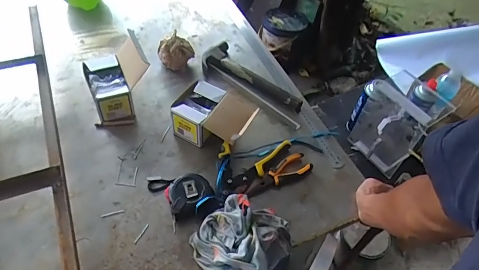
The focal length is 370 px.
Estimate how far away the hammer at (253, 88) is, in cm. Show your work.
Opposite edges: (204, 52), (300, 127)
Actual size parallel to the image plane ~ 30.6 cm
Size in the image = sqrt((300 - 204)**2 + (127 - 52)**2) = 122 px
Distance = focal length * actual size / size in the image = 370 * 30.6 / 122 = 92.8 cm
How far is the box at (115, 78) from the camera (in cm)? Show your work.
Opposite edges: (128, 28), (128, 124)
Actual size parallel to the image plane ~ 21.3 cm
Size in the image = 124 - 28 = 96 px
Distance = focal length * actual size / size in the image = 370 * 21.3 / 96 = 82.1 cm
